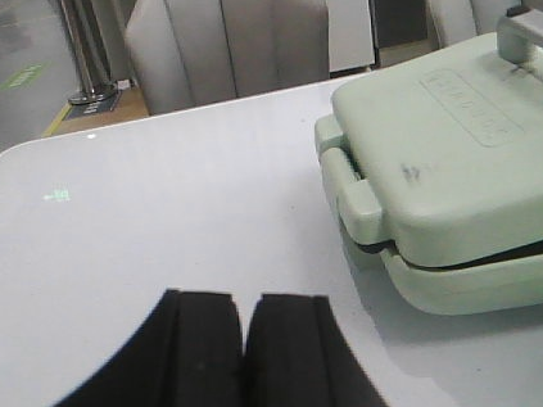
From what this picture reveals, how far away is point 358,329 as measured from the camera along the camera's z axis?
42.5 centimetres

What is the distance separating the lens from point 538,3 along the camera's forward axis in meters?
1.355

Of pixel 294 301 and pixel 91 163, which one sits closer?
pixel 294 301

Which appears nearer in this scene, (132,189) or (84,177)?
(132,189)

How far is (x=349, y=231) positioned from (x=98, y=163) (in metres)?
0.484

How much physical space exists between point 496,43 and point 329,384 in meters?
0.497

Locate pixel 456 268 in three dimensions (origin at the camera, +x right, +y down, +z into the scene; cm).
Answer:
(10.5, 3.7, 36.6)

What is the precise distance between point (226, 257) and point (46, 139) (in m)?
0.503

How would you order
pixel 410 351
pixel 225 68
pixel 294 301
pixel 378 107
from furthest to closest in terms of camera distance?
pixel 225 68 > pixel 378 107 > pixel 410 351 > pixel 294 301

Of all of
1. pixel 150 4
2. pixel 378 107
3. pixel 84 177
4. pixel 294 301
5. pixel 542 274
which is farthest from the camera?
pixel 150 4

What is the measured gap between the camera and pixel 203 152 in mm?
768

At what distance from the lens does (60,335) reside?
1.573ft

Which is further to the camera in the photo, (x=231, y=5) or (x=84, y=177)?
(x=231, y=5)

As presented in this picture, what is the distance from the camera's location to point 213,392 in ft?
0.282

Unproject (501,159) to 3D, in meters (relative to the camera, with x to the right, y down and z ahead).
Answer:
(0.135, -0.026, 0.377)

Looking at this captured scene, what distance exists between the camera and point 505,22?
46.5 cm

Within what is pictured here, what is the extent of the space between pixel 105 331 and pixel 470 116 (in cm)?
30.6

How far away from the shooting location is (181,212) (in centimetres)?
63.1

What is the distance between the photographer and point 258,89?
1.618 m

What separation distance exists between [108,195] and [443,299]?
0.439 metres

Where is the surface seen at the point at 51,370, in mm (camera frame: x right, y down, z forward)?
(-156, 118, 445)

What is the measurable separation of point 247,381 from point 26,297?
490 mm

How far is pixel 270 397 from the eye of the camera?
3.30 inches
